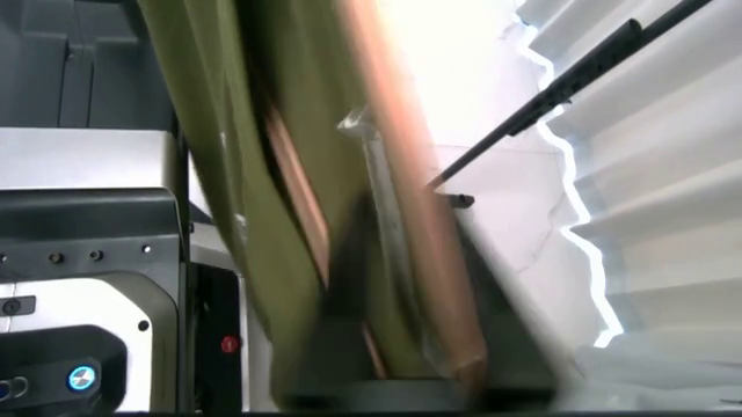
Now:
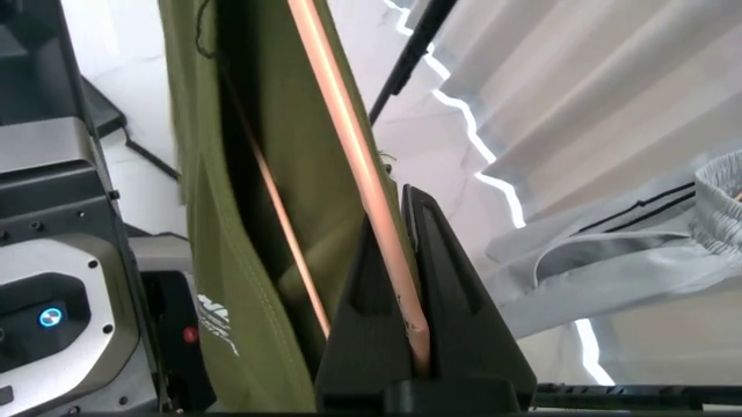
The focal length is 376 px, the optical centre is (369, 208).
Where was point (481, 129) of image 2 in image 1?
[581, 180]
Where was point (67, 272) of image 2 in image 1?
[112, 329]
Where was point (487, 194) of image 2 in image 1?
[570, 254]
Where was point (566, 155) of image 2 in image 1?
[681, 241]
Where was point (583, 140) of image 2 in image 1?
[712, 232]
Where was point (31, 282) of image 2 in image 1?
[71, 331]
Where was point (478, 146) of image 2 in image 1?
[571, 198]
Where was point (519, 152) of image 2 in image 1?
[623, 220]
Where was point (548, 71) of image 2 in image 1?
[691, 140]
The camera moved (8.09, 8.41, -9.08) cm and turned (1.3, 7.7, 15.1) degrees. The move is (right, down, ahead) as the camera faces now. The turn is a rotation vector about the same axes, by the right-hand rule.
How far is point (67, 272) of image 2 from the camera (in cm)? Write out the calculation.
Match in image 1: (112, 329)
Lens distortion: small
With the camera's turn undone = (112, 329) rotated by (-1.3, -7.7, -15.1) degrees = (76, 429)
Parallax in y = 429 − 272 = 157 px
Pixels from centre = 429 − 208 = 221 px
Depth = (focal length × move down − pixels from centre × move ahead) / parallax = (376 × 8.41 − 221 × (-9.08)) / 157 = (3162.16 − (-2006.68)) / 157 = 5168.84 / 157 = 32.9 cm
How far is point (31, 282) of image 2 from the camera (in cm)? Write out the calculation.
Match in image 1: (71, 331)
Lens distortion: small
With the camera's turn undone = (71, 331) rotated by (-1.3, -7.7, -15.1) degrees = (27, 447)
Parallax in y = 447 − 282 = 165 px
Pixels from centre = 447 − 208 = 239 px
Depth = (focal length × move down − pixels from centre × move ahead) / parallax = (376 × 8.41 − 239 × (-9.08)) / 165 = (3162.16 − (-2170.12)) / 165 = 5332.28 / 165 = 32.3 cm
